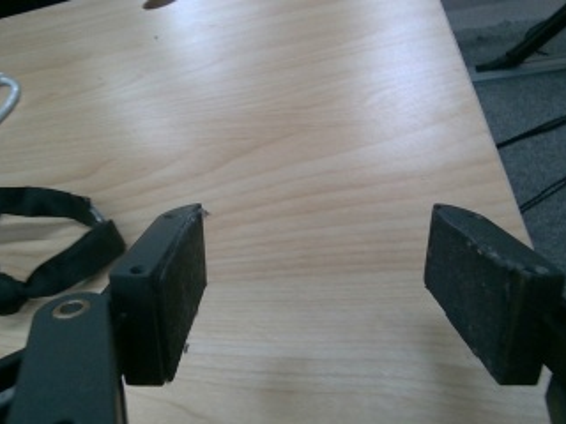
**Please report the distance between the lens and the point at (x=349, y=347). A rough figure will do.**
Estimated at 121 mm.

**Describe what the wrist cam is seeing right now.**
The camera looks down at a light wood-grain tabletop, with two black gripper jaws open at the left and right. A dark strap lies on the table at the left, and part of a pale curved cord or tube shows at the left edge. Past the right edge of the table there's a grey floor with dark cables.

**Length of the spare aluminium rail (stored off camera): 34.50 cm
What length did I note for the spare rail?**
The spare aluminium rail is noted as 34.50 cm long.

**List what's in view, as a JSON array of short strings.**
["wooden tabletop", "black gripper jaws", "dark strap", "pale curved cord or tube", "grey floor", "dark cables"]

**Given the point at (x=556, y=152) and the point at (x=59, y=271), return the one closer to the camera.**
That's the point at (x=59, y=271).

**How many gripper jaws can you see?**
two

